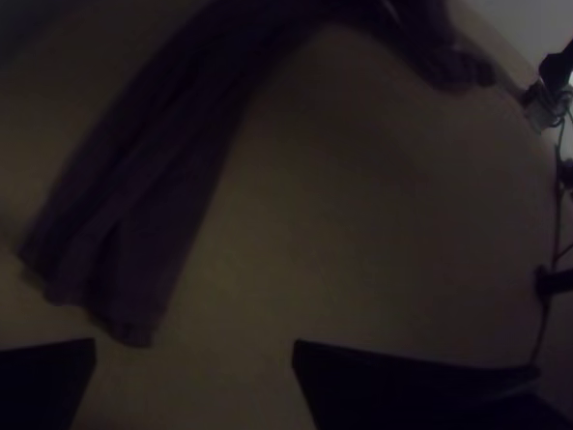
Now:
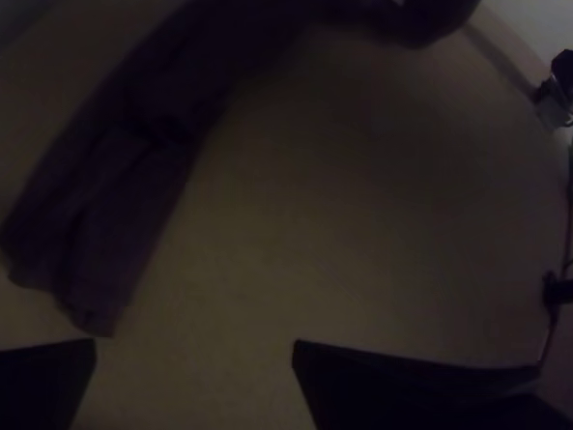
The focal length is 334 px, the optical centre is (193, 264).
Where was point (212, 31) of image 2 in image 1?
[223, 42]
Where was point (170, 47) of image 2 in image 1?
[184, 58]
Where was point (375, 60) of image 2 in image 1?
[377, 68]
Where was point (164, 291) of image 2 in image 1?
[198, 299]
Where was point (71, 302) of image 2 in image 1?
[109, 316]
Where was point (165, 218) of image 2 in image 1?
[195, 229]
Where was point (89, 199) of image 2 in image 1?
[120, 212]
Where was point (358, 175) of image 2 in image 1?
[369, 181]
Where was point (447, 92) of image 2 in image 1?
[444, 97]
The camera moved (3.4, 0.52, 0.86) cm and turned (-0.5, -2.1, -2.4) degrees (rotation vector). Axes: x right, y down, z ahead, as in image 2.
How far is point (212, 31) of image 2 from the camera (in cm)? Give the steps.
Same point in image 1: (223, 42)
Lens distortion: too large to triangulate
Depth by eye ≈ 29.1 cm
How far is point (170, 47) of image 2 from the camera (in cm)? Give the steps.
Same point in image 1: (184, 58)
Lens distortion: too large to triangulate
Depth by eye ≈ 28.9 cm
